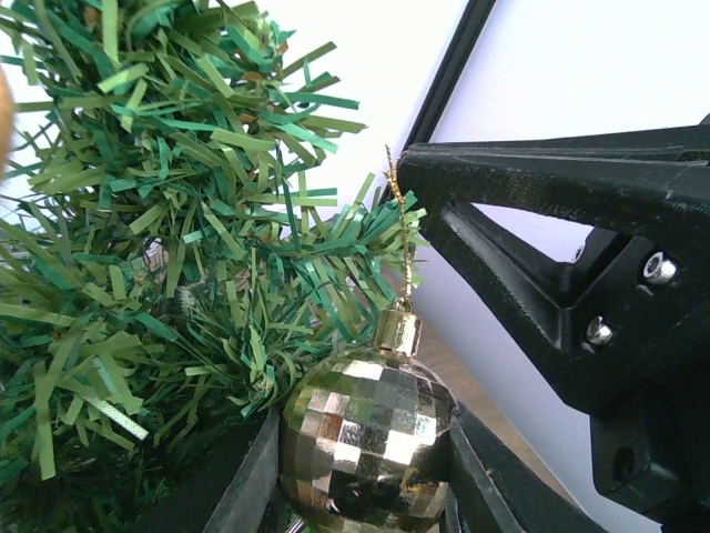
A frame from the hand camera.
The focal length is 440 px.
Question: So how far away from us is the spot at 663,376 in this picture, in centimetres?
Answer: 9.6 cm.

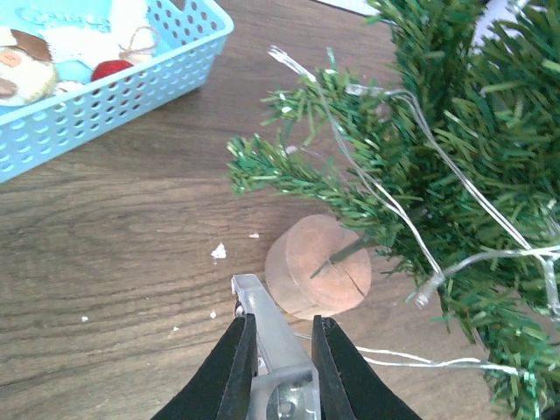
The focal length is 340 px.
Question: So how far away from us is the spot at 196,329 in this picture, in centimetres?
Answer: 29.0 cm.

